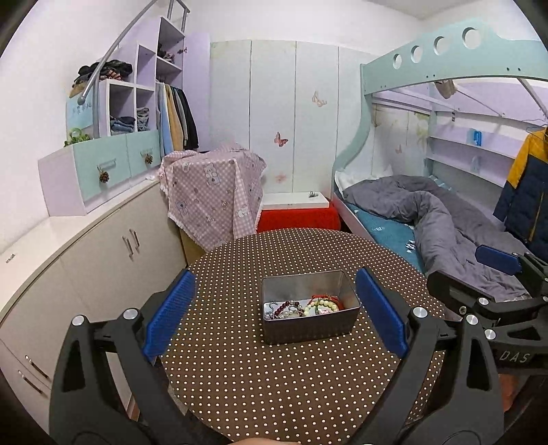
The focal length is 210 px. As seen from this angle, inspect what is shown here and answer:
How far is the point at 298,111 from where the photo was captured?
5.512 feet

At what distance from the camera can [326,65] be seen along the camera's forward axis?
1511 mm

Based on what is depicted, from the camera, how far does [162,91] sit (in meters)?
1.09

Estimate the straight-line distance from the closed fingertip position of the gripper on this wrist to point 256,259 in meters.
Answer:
0.37

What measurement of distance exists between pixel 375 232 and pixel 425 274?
45.6cm

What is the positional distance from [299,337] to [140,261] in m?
0.88

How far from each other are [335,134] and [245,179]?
1.00 meters

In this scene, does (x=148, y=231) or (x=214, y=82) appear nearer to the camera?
(x=148, y=231)

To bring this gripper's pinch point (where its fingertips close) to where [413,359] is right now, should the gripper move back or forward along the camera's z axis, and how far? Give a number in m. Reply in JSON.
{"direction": "back", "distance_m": 0.088}

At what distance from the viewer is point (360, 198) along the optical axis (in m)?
1.51

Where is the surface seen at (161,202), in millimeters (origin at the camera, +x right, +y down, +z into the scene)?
(-652, -53, 1095)

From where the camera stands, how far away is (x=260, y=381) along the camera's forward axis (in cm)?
22.0

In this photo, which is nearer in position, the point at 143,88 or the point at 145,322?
the point at 145,322

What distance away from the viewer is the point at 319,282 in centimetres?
34.7

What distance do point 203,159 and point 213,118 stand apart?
679mm

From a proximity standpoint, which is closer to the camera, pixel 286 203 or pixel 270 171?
pixel 286 203

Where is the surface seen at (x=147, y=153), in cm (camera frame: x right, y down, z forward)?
(-75.0, -34.3, 105.1)

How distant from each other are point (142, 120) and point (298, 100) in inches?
49.46

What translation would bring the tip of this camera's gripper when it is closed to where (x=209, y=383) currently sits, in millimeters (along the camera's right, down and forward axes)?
(-89, 201, 79)

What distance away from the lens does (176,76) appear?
139.3 centimetres

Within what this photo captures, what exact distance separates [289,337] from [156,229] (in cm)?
100.7

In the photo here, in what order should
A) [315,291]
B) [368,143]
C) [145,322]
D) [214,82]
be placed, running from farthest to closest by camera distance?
1. [368,143]
2. [214,82]
3. [315,291]
4. [145,322]

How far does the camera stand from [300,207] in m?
1.69

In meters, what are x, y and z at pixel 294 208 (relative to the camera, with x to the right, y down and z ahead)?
(0.154, -0.031, 1.697)

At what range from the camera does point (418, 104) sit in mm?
1577

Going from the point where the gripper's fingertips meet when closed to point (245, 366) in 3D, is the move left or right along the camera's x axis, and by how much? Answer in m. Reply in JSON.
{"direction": "left", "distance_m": 0.042}

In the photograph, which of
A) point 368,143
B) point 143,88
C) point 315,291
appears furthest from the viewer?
point 368,143
